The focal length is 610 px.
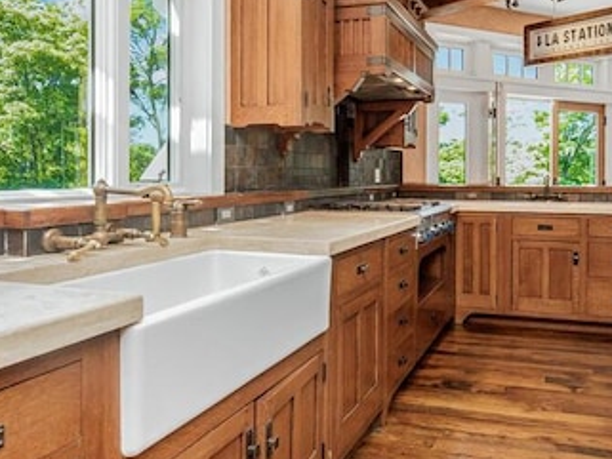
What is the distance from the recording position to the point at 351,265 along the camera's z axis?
7.58 ft

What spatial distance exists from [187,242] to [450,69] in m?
4.70

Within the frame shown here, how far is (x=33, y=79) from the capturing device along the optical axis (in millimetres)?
2060

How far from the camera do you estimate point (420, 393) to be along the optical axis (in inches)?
125

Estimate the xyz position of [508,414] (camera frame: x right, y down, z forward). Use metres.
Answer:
(0.96, 0.87, 2.86)

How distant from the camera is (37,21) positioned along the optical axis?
2058mm

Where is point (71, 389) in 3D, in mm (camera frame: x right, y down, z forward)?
(-383, 262, 1111)

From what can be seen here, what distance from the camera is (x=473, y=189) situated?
484cm

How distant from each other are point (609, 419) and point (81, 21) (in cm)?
278

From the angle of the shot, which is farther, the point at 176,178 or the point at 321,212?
the point at 321,212

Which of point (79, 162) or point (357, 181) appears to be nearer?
point (79, 162)

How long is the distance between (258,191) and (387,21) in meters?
1.11

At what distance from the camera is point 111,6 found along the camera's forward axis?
226 centimetres

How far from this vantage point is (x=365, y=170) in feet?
15.2

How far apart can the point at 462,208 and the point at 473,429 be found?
2043mm

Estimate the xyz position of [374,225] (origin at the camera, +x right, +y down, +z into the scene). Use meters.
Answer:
(0.30, -0.02, 2.61)

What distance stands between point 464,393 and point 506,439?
21.6 inches

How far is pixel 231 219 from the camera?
9.08ft

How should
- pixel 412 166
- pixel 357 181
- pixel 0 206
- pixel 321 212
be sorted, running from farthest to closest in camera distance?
pixel 412 166
pixel 357 181
pixel 321 212
pixel 0 206

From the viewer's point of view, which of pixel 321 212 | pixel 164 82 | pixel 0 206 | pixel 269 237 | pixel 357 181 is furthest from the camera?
pixel 357 181

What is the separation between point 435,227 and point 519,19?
3.97 m

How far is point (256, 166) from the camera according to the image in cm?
307

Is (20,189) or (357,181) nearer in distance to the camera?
(20,189)
